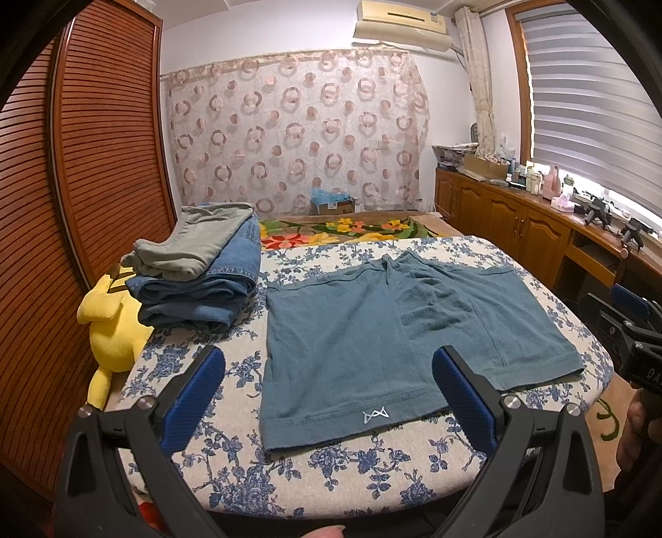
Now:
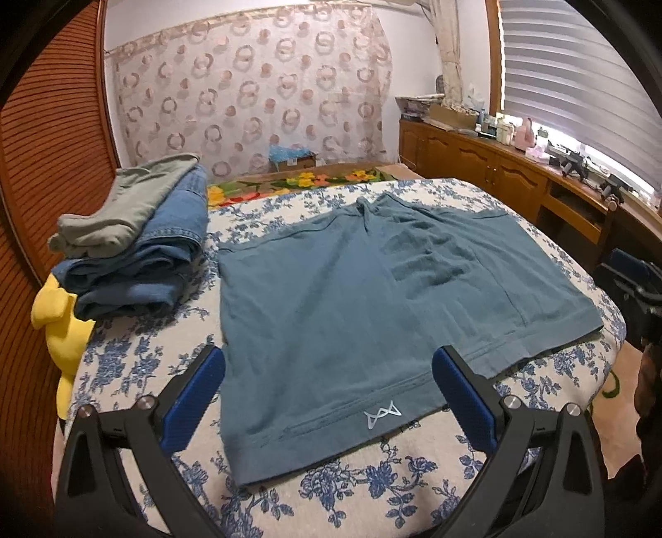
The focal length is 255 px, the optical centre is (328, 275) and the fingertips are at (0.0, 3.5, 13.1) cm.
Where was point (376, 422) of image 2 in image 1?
[370, 419]
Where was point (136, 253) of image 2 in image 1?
[204, 282]
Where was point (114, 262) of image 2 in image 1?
[185, 286]
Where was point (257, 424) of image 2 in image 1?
[286, 412]
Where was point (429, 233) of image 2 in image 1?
[434, 288]
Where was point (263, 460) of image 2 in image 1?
[287, 435]
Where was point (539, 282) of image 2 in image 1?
[527, 331]
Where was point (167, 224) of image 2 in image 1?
[231, 264]
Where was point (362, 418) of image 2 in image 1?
[360, 416]
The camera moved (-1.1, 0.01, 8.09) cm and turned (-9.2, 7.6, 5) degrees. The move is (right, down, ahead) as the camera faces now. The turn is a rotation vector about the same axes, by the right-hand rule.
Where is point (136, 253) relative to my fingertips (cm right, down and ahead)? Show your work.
In image 1: (204, 282)
Lens distortion: too large to triangulate
Estimated depth ≈ 19.5 cm
Right of the camera ≈ -18.7 cm
Down from the camera ≈ -2.1 cm
Offset = (right, down, depth) - fingertips = (-18.7, -2.1, 19.5) - (0.0, 3.5, 13.1) = (-18.7, -5.6, 6.4) cm
Between the fingers? no
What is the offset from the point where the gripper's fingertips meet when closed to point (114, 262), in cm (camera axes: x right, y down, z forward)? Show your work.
In image 1: (185, 286)
Lens distortion: too large to triangulate
Estimated depth ≈ 18.4 cm
Right of the camera ≈ -21.1 cm
Down from the camera ≈ -1.2 cm
Offset = (right, down, depth) - fingertips = (-21.1, -1.2, 18.4) - (0.0, 3.5, 13.1) = (-21.1, -4.7, 5.3) cm
Between the fingers? no
